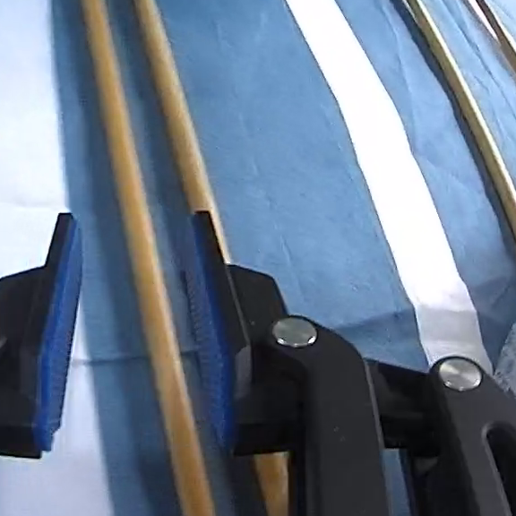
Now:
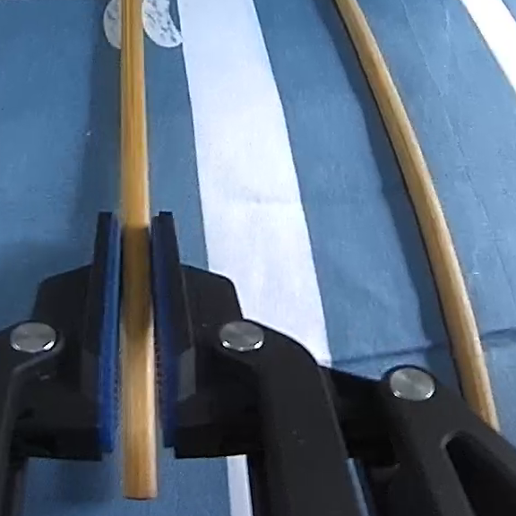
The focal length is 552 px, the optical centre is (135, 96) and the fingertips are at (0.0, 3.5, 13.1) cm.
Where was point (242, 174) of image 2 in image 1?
[15, 178]
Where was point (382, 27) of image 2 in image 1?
[185, 29]
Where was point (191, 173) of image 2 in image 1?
out of view
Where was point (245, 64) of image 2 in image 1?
[33, 70]
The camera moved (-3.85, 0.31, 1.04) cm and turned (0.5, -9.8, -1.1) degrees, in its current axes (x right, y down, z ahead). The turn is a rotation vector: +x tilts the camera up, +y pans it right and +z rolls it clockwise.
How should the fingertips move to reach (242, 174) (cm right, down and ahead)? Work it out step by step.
Same point in image 1: (15, 178)
Lens distortion: small
Corrected for the turn = (15, 178) rotated by (-0.5, 9.8, 1.1) degrees = (110, 180)
Shift in x = 110 - 242 = -132 px
Pixels from centre = 110 - 135 = -25 px
Depth = (focal length * move right - pixels from centre * move ahead) / shift = (552 * (-3.85) - (-25) * 1.04) / (-132) = (-2125.2 - (-26)) / (-132) = -2099.2 / (-132) = 15.9 cm
Right of the camera = (x - centre x) * depth / focal length = (242 - 135) * 15.9 / 552 = 3.1 cm
Down from the camera = (y - centre y) * depth / focal length = (174 - 96) * 15.9 / 552 = 2.2 cm
From the fingertips = (right, down, depth) - fingertips = (3.1, 2.2, 15.9) - (0.0, 3.5, 13.1) = (3.1, -1.3, 2.8) cm
Between the fingers? no
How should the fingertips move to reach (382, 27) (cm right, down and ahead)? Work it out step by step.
Same point in image 1: (185, 29)
Lens distortion: too large to triangulate
Depth ≈ 19.3 cm
Right of the camera ≈ 9.4 cm
Down from the camera ≈ -2.6 cm
From the fingertips = (right, down, depth) - fingertips = (9.4, -2.6, 19.3) - (0.0, 3.5, 13.1) = (9.4, -6.1, 6.2) cm
Between the fingers? no
